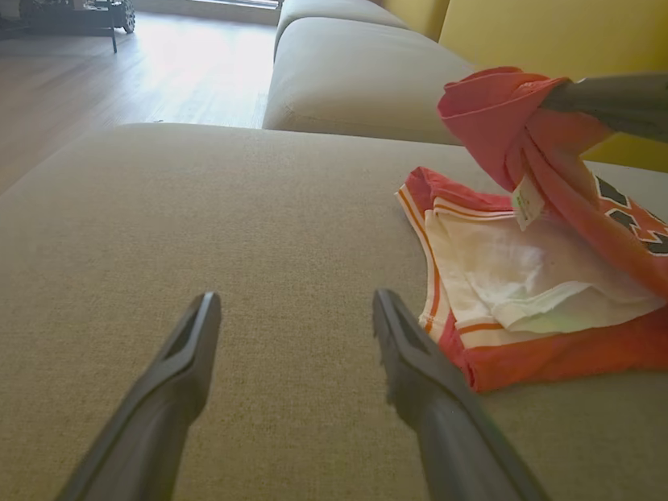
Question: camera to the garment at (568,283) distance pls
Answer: 256 millimetres

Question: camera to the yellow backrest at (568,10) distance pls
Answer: 857 millimetres

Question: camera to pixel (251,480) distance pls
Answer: 177 millimetres

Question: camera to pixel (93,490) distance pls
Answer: 52 millimetres

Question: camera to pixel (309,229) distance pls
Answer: 306 millimetres

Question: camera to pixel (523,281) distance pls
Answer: 265 millimetres

